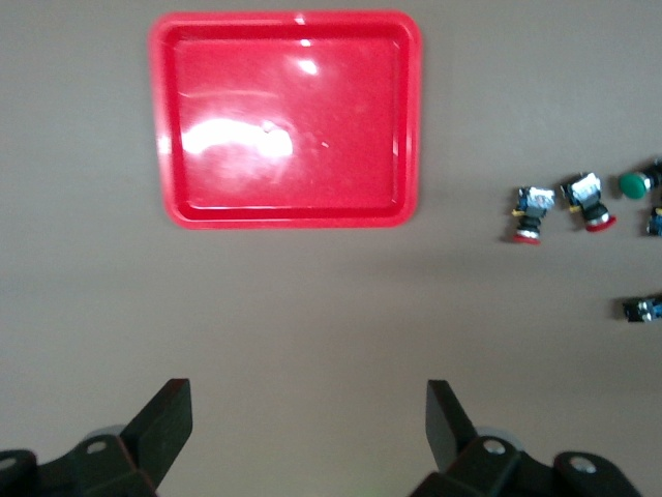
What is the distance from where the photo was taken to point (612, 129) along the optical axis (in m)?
0.54

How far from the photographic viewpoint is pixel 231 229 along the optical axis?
561mm

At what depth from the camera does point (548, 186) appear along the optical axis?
1.825 feet

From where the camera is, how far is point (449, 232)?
22.33 inches

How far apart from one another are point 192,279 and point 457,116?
43.1 centimetres

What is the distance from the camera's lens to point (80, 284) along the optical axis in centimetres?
57.5

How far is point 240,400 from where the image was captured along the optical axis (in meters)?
0.61

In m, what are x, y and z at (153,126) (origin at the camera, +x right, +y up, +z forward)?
(-0.241, 0.168, 0.532)

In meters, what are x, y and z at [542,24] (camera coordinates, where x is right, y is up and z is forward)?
(0.268, 0.294, 0.512)

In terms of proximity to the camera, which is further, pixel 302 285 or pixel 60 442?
pixel 60 442

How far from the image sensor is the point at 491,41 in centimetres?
51.6

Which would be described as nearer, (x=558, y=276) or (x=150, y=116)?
(x=150, y=116)

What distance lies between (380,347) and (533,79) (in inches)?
16.74

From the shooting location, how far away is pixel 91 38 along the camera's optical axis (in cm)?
50.9

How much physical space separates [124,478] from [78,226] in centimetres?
57.3

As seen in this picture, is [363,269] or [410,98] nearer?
[410,98]

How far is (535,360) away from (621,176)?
29.2 centimetres

